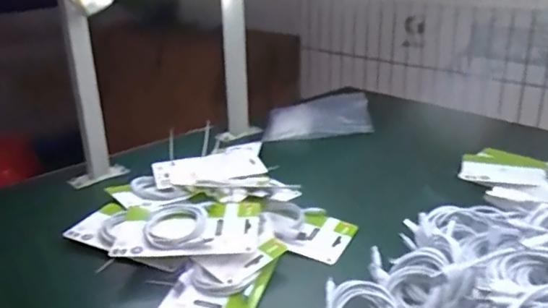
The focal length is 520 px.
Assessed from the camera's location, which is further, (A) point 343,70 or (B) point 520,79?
(A) point 343,70

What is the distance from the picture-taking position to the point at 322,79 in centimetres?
197.8

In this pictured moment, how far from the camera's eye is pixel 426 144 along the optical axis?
131.4cm

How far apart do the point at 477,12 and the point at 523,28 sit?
0.458ft

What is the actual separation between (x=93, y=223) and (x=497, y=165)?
0.659m

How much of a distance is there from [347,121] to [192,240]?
0.544 m

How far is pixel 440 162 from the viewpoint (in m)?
1.288

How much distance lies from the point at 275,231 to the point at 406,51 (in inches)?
49.11

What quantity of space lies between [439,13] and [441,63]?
0.552 feet

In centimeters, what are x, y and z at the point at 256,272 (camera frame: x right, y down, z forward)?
(-2.1, 14.1, 61.7)

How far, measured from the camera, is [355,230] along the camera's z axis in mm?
732

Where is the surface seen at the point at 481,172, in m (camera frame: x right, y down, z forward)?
(0.348, 0.031, 0.870)

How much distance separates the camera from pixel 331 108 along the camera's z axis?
3.745ft

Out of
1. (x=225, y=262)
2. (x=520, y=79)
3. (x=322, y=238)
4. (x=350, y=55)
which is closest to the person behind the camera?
(x=225, y=262)

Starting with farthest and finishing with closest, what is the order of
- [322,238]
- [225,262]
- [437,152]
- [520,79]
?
[520,79] > [437,152] > [322,238] > [225,262]

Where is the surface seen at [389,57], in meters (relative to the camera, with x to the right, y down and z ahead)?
(0.412, -0.345, 1.860)

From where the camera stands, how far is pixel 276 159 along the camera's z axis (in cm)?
95.9

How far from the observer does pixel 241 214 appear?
2.247 ft

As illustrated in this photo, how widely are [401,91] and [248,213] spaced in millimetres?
1320

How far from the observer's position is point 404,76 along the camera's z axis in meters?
1.851

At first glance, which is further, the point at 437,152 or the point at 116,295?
the point at 437,152

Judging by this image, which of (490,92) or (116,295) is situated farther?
(490,92)

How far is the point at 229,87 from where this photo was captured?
1045mm
